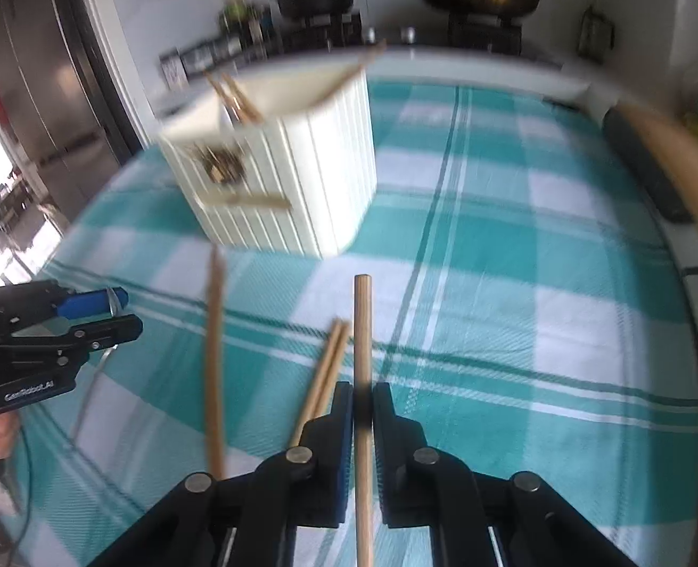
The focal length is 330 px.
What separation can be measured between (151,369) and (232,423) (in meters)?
0.097

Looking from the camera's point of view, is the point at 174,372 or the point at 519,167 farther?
the point at 519,167

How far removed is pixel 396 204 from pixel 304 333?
15.6cm

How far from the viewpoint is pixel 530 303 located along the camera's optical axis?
0.726ft

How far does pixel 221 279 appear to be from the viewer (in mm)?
280

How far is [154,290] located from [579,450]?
382mm

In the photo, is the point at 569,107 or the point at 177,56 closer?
the point at 569,107

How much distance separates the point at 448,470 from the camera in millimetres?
62

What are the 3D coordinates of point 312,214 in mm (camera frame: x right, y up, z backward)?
(-27, 51, -240)

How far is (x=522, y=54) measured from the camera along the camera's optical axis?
52.2cm

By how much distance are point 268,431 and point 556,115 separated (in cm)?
60.4

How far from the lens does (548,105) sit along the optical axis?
1.456 feet

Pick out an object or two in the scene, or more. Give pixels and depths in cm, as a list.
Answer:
- holder (281, 170): 21.2 cm
- wooden chopstick (363, 330): 14.3 cm

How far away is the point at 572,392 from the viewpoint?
17.4cm

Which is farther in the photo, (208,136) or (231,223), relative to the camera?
(231,223)

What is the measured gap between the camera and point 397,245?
0.275m

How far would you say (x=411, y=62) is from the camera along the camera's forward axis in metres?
0.500

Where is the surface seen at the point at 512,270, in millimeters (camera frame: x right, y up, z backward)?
(133, 12, -242)
